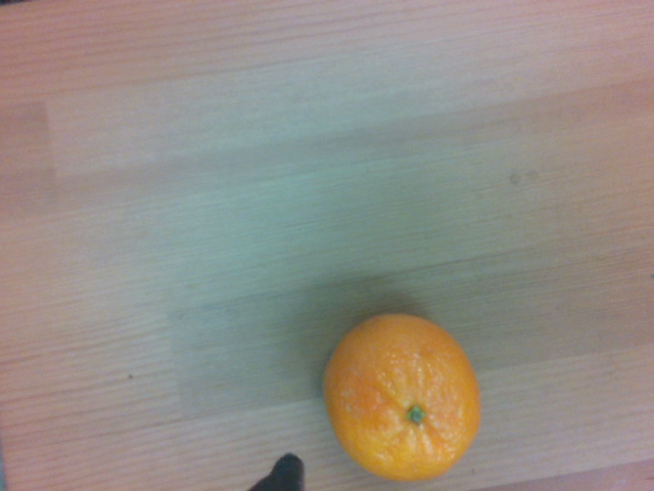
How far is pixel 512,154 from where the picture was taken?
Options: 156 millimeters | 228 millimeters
228 millimeters
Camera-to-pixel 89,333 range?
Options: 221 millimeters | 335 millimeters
221 millimeters
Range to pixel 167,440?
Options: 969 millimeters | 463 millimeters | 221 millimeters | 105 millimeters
221 millimeters
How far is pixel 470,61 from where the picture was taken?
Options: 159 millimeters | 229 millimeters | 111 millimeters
229 millimeters
